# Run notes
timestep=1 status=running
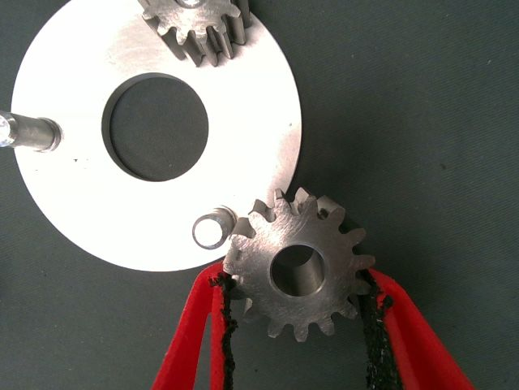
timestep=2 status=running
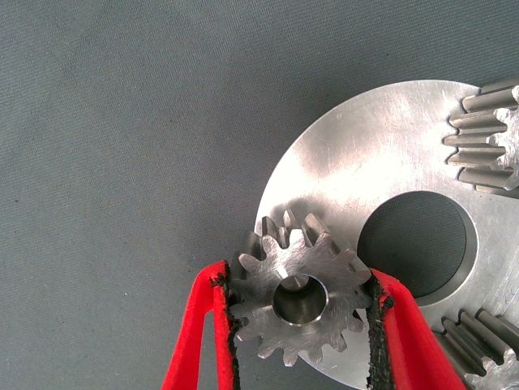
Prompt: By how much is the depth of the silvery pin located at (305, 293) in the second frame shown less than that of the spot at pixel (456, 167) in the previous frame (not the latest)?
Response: 5.7 centimeters

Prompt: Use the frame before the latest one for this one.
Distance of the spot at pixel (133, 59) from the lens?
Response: about 14.1 centimeters

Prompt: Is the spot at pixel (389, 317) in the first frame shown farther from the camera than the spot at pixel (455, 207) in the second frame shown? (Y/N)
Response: N

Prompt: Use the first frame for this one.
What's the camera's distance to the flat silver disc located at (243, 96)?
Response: about 14.2 centimeters

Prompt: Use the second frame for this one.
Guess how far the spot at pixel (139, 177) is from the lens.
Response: about 13.1 centimeters

